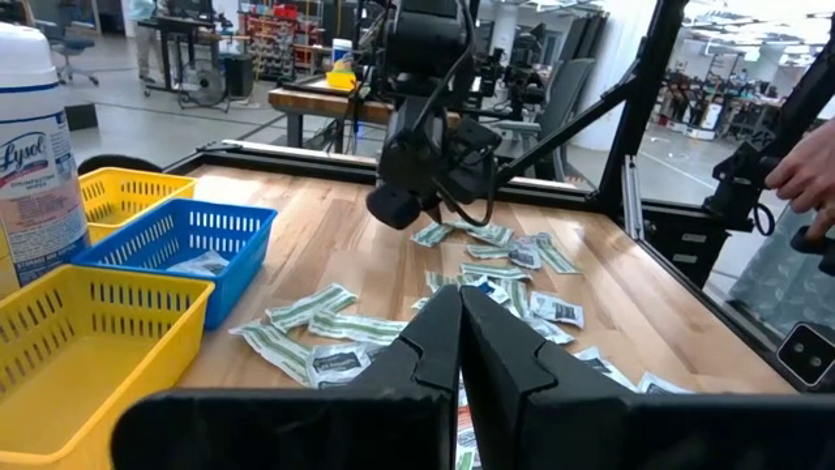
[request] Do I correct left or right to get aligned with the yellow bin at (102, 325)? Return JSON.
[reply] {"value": "left"}
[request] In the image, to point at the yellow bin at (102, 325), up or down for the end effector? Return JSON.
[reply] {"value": "down"}
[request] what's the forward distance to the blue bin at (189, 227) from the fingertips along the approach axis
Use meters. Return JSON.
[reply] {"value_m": 0.331}
